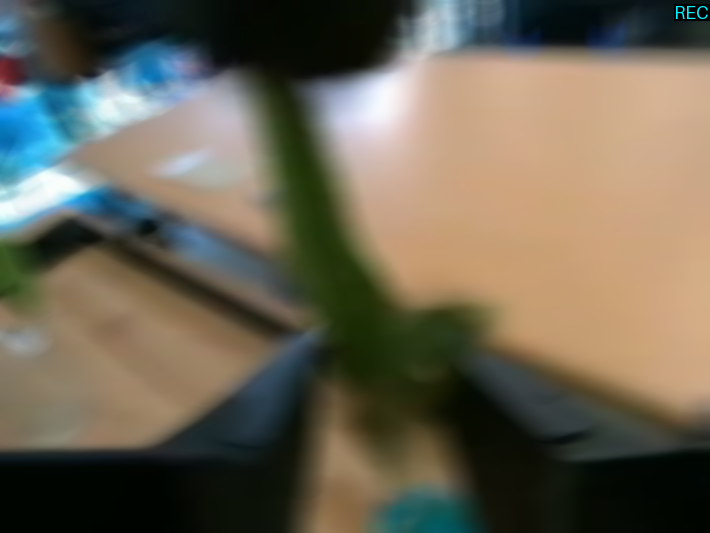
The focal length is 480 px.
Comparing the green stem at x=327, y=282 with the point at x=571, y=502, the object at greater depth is the green stem at x=327, y=282.
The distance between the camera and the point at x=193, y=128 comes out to 104.7 centimeters.
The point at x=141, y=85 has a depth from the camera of 312.9 centimeters.
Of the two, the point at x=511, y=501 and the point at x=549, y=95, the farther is the point at x=549, y=95.
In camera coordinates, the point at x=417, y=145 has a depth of 77.6 centimeters.
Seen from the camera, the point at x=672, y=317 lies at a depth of 41.8 centimeters.
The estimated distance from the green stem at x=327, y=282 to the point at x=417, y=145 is 70.6 centimeters.
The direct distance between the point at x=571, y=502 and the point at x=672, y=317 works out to 43.8 centimeters.
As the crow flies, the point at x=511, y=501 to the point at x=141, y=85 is 360.4 centimeters.
